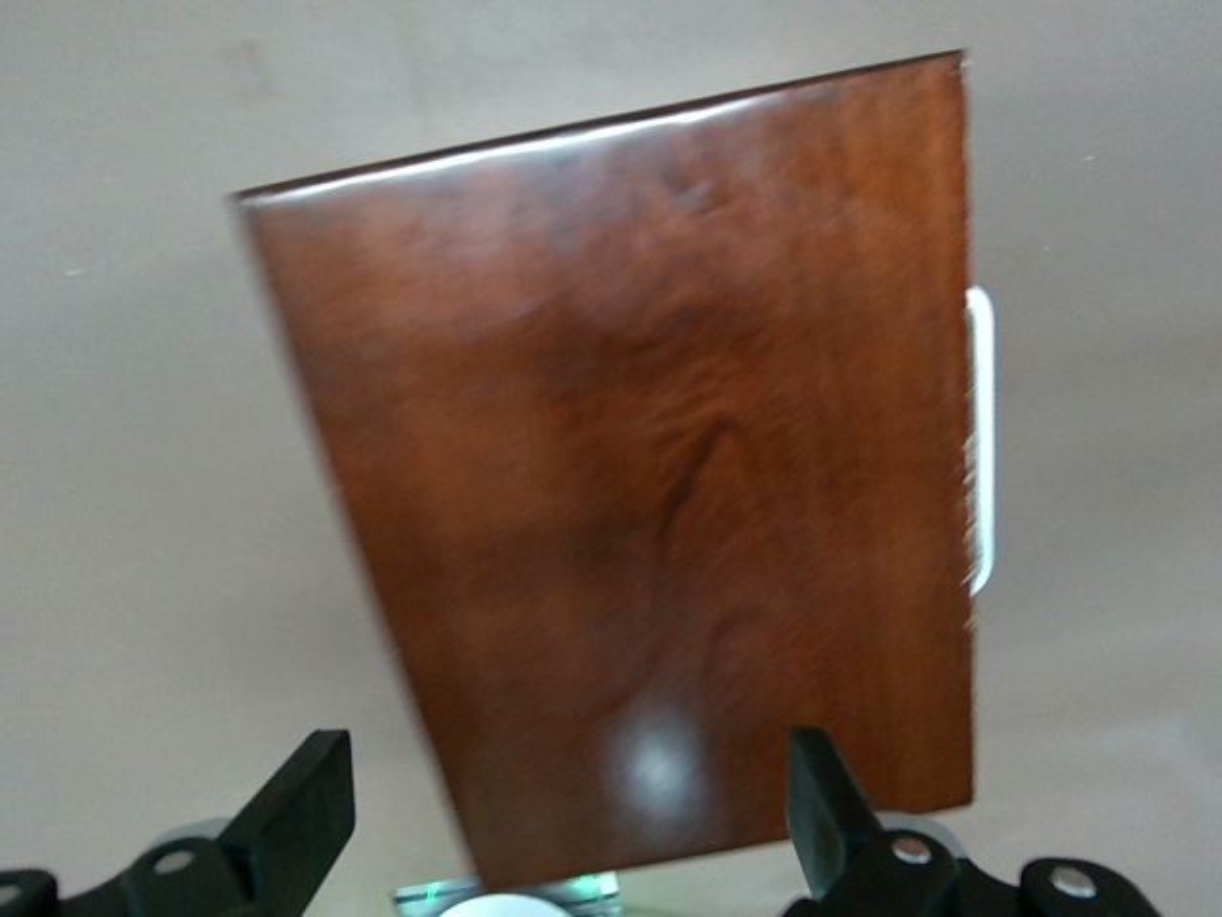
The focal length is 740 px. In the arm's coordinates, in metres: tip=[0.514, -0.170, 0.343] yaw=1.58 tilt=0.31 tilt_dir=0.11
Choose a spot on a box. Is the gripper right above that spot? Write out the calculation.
Box: pixel (650, 480)
Spot straight below the gripper: (578, 487)
Error right in the picture ≈ 0.029 m
Error up in the picture ≈ 0.002 m
Picture right, in the arm's axes = (cos(yaw), sin(yaw)) = (cos(1.58), sin(1.58)) = (-0.009, 1.000)
Picture up, in the arm's axes = (-sin(yaw), cos(yaw)) = (-1.000, -0.009)
Move = error right × picture right + error up × picture up = 0.029 × (-0.009, 1.000) + 0.002 × (-1.000, -0.009) = (-0.002, 0.029) m
New position = tip + move = (0.514, -0.170) + (-0.002, 0.029) = (0.512, -0.141) m
Distance to move = √((-0.002)² + 0.029²) = 0.029 m
Lined up (within 0.02 m)? 0.029 ≥ 0.02, so no
